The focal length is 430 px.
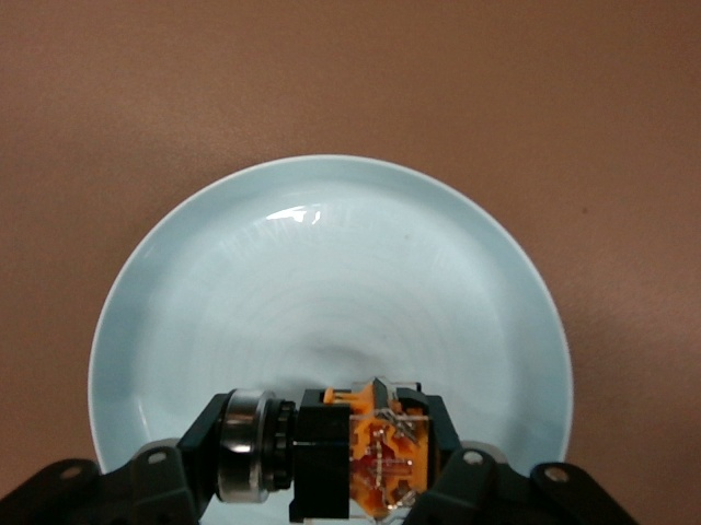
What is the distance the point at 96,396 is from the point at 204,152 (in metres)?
0.106

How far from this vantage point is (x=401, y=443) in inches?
4.90

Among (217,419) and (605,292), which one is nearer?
(217,419)

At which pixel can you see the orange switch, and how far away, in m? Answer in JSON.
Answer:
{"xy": [362, 451], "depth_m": 0.125}

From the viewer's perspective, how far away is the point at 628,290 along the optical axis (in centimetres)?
17.8

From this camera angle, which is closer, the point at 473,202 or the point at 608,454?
the point at 473,202

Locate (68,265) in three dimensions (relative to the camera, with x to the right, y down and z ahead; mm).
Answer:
(-124, -1, 182)

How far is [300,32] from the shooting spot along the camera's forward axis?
0.176 meters

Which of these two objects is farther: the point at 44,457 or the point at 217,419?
the point at 44,457

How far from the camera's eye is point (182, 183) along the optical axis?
0.180m

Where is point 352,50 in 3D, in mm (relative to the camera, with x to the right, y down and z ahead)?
(-1, -90, 176)

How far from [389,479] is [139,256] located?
11.9 cm

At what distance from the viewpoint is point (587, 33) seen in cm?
17.3

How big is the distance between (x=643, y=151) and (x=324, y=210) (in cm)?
13.5

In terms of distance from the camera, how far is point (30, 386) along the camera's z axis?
0.185 m

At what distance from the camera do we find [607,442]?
0.181 meters

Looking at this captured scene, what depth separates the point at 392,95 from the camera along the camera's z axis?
0.578 ft

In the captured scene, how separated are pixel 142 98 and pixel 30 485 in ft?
0.480
